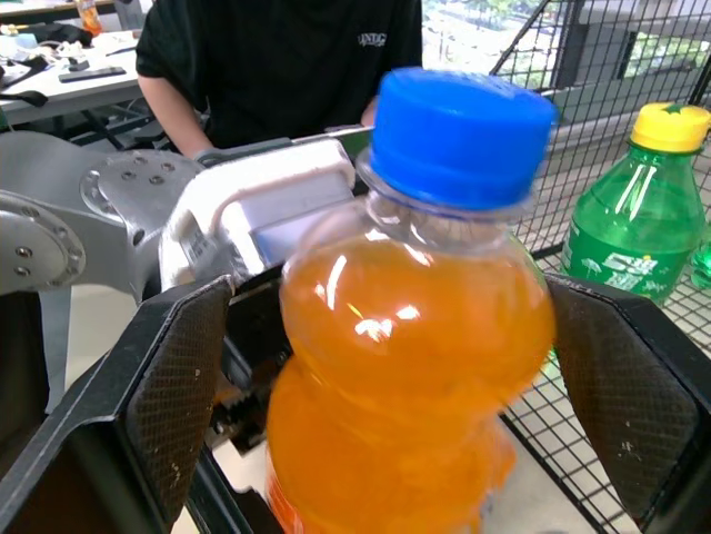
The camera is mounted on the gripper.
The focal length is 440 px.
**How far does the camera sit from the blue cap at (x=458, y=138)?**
6.3 cm

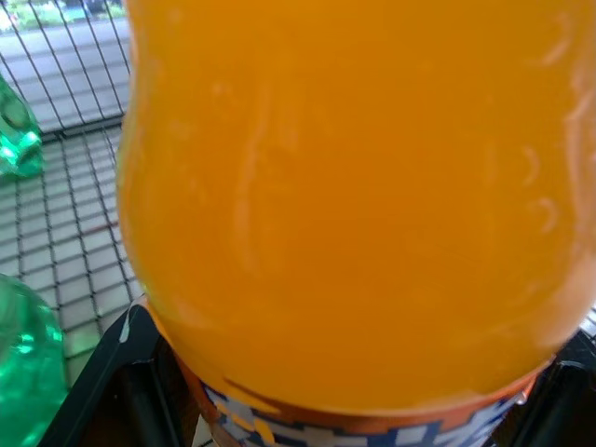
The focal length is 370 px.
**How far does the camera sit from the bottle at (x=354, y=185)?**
4.0 cm

